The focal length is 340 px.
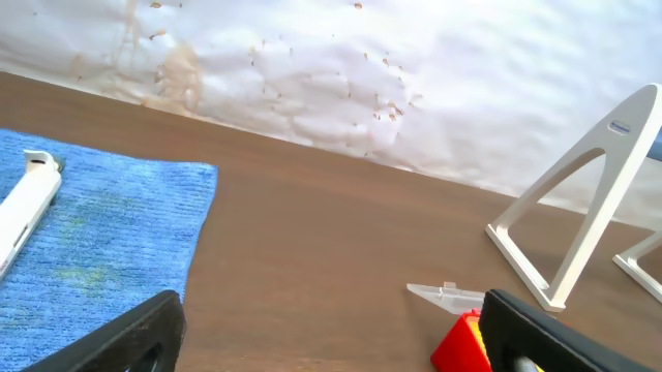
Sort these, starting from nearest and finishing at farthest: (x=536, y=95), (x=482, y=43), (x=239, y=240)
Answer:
1. (x=239, y=240)
2. (x=482, y=43)
3. (x=536, y=95)

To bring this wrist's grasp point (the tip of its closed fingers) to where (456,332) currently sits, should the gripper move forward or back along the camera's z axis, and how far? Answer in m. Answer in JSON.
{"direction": "forward", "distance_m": 0.192}

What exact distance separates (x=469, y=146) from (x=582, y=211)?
378mm

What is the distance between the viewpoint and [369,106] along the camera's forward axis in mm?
610

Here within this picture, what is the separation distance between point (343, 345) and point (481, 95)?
0.534 m

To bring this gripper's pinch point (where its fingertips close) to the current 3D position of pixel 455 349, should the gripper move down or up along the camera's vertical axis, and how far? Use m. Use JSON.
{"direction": "down", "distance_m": 0.104}

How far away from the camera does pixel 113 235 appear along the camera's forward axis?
30.8 cm

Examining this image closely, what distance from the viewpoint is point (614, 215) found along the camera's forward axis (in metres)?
0.843

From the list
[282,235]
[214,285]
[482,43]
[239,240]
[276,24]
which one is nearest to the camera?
[214,285]

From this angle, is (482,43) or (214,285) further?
(482,43)

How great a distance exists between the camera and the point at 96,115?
1.583 ft

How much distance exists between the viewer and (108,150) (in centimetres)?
41.8

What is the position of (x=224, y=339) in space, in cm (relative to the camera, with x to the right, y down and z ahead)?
(-7.9, 11.9, 26.2)

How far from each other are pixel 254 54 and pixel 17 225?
0.398m

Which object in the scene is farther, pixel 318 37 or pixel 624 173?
pixel 318 37

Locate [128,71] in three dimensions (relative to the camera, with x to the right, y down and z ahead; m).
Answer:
(-0.314, -0.185, 0.531)

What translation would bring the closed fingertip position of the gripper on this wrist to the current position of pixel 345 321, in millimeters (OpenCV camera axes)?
(19, 90, 217)

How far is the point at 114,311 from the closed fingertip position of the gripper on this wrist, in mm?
228

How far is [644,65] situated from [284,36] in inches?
26.88

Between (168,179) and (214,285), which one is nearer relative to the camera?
(214,285)

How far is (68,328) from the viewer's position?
0.753ft

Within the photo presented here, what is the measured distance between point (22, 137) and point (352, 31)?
1.536ft

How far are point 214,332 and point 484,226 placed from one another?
1.566ft

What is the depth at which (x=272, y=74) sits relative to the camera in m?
0.562

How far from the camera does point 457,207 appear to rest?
604 mm

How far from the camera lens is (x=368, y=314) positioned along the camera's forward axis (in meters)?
0.329

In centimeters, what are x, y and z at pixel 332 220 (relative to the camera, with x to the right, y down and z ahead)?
(0.9, 4.4, 44.5)
